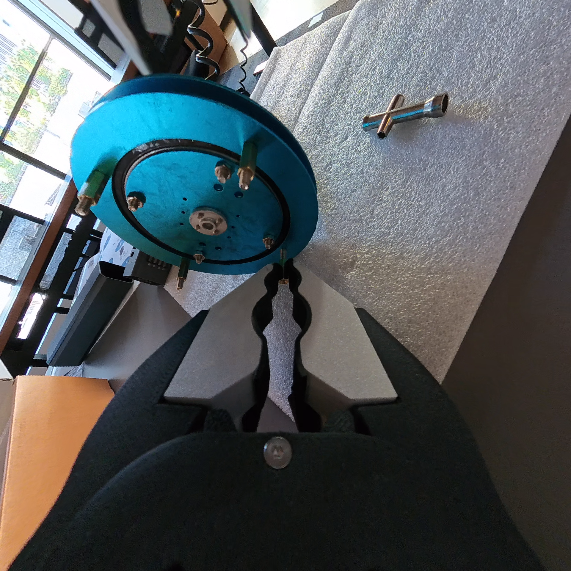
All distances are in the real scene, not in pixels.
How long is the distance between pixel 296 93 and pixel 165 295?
252 millimetres

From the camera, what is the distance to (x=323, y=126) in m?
0.188

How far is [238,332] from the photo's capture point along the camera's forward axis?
0.085 m

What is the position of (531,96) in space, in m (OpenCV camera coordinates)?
(0.108, -0.084, 0.106)

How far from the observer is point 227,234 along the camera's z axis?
138mm

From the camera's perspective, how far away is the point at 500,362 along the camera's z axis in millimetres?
88

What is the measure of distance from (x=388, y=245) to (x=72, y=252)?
1433 millimetres

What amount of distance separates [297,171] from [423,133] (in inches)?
3.29

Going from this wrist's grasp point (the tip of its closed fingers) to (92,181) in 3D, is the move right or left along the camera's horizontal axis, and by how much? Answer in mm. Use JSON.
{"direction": "left", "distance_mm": 80}

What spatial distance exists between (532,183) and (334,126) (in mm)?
131

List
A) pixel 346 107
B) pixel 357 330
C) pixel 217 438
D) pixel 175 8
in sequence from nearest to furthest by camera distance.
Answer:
pixel 217 438
pixel 357 330
pixel 346 107
pixel 175 8

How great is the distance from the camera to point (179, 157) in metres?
0.100

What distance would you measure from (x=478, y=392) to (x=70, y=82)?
3824 mm

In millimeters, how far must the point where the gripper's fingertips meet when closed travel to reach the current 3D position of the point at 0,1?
3831

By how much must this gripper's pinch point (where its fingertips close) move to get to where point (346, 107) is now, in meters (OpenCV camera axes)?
(0.046, -0.118, 0.026)

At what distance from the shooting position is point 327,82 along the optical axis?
200 mm

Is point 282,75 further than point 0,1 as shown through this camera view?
No

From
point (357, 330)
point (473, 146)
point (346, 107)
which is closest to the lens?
point (357, 330)

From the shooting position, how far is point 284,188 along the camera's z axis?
0.112 metres

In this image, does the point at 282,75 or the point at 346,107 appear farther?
the point at 282,75

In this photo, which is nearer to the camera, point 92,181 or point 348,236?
point 92,181

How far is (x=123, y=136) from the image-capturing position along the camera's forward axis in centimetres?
9.3

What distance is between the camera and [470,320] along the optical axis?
0.097m

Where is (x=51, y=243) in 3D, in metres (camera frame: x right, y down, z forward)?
(-0.971, -0.173, 0.994)

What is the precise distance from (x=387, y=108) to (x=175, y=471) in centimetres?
19.2

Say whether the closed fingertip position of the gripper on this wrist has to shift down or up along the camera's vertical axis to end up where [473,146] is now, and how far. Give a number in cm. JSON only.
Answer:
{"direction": "up", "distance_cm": 5.2}

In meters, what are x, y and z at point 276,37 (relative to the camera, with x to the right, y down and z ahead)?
(-0.071, -2.009, 1.940)
